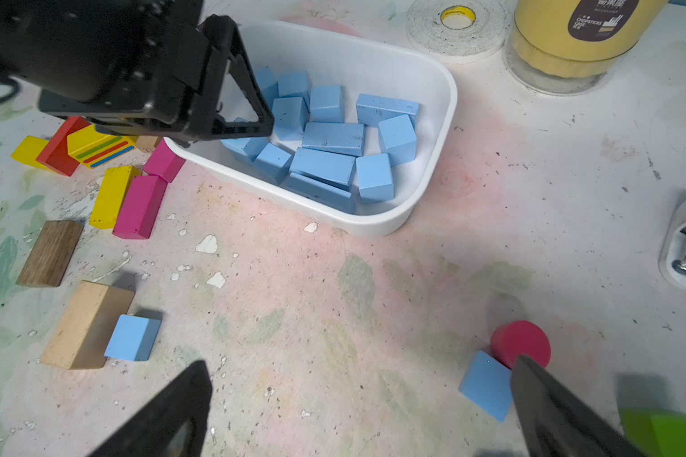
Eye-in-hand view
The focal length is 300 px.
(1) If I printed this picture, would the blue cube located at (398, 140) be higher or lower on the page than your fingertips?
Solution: higher
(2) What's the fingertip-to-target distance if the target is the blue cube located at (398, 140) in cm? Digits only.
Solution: 21.3
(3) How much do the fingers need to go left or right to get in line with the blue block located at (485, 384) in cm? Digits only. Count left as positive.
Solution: -8.9
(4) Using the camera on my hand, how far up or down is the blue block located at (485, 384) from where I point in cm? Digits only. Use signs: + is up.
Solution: -11.3
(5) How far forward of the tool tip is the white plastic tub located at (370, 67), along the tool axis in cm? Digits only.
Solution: 26.8
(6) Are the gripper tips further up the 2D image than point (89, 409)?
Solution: yes
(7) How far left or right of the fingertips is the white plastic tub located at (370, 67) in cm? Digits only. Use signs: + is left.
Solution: -1.5
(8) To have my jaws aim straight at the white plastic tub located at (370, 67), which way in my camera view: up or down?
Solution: up
